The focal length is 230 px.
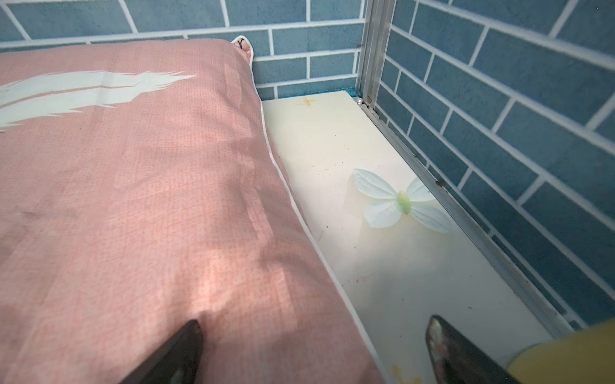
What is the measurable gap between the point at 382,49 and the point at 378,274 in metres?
0.356

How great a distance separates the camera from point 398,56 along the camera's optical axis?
36.8 cm

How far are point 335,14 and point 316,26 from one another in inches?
1.29

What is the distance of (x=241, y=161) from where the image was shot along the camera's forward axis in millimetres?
169

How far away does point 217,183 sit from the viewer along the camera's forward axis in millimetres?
142

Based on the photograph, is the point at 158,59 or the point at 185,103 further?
the point at 158,59

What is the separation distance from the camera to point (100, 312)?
90mm

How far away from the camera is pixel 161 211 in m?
0.121

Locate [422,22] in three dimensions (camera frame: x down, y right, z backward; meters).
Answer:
(-0.218, 0.158, -0.316)

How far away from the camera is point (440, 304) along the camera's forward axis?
186 millimetres

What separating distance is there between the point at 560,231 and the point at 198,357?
304 millimetres

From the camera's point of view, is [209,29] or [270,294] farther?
[209,29]

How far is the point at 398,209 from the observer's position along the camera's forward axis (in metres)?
0.251

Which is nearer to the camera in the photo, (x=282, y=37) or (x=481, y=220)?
(x=481, y=220)

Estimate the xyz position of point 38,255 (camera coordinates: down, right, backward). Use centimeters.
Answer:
(2.8, -12.7, -10.5)

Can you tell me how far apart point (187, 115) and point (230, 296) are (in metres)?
0.158

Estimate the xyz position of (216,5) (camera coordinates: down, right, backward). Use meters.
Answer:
(-0.235, -0.124, -0.309)

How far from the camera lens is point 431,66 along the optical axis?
12.46 inches

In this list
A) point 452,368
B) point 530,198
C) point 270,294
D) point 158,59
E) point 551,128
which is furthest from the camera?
point 158,59

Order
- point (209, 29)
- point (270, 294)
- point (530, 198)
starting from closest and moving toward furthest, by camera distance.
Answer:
point (270, 294), point (530, 198), point (209, 29)

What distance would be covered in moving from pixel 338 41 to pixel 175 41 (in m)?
0.246

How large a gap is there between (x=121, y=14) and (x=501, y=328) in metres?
0.511

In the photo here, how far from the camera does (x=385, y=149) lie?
326 millimetres
